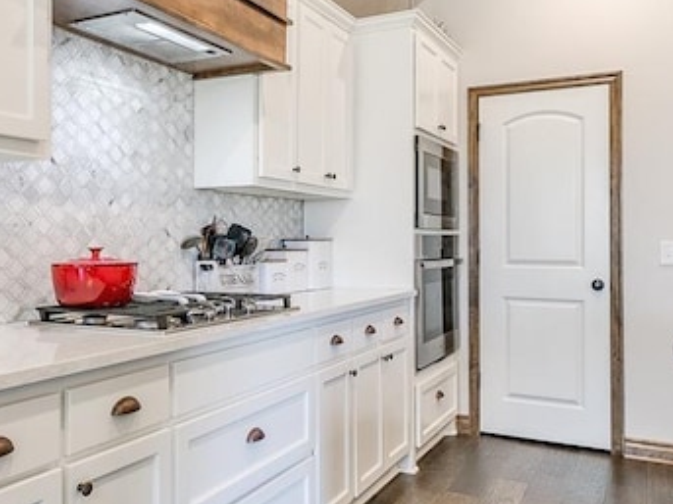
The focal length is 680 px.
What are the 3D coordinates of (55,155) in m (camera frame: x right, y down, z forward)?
(-0.89, -0.30, 2.09)

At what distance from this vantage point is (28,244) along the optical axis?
2.01 m

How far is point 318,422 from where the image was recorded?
7.94 ft

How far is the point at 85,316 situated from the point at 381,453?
5.20ft

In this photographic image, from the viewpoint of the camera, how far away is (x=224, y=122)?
107 inches

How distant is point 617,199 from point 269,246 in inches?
74.1

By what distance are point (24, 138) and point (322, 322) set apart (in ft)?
3.96

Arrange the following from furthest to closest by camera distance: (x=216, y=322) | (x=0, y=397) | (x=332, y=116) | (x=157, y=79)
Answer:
1. (x=332, y=116)
2. (x=157, y=79)
3. (x=216, y=322)
4. (x=0, y=397)

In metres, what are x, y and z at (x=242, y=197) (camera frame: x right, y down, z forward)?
(-0.44, -0.25, 3.12)

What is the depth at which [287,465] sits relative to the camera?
223 cm

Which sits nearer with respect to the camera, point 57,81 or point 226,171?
point 57,81

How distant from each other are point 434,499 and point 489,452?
0.80m

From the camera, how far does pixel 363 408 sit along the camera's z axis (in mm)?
2798

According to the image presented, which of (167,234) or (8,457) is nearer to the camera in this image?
(8,457)

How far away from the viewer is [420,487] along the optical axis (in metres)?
3.18

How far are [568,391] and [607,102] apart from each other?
5.19 feet

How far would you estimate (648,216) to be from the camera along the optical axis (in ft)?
12.2

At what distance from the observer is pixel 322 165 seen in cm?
320

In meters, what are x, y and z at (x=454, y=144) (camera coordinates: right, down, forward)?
(0.67, -0.63, 4.00)

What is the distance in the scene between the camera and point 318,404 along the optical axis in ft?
7.93

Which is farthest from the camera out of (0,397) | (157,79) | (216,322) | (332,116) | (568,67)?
(568,67)

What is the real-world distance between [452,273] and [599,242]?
793 millimetres

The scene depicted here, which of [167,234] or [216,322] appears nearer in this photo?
[216,322]
